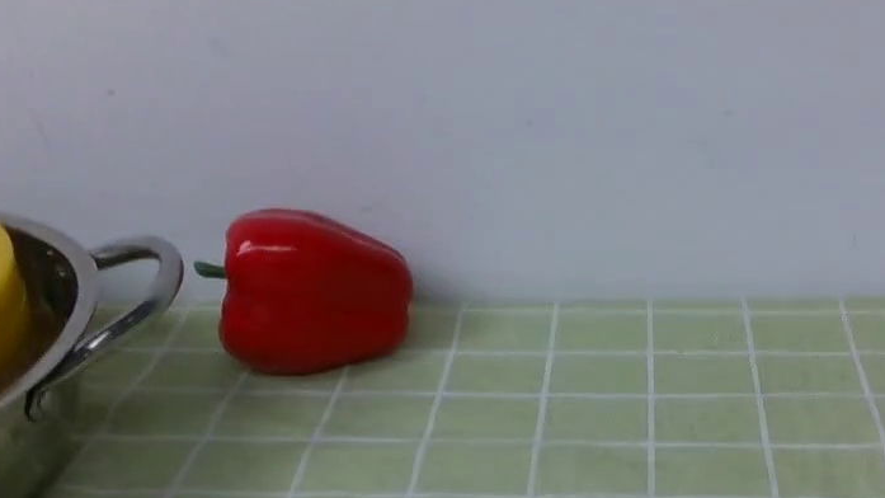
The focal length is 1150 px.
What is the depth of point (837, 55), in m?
0.492
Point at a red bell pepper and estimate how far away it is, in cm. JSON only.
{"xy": [319, 282], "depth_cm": 48.9}
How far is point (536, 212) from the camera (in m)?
0.550
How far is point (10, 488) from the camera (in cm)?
37.7
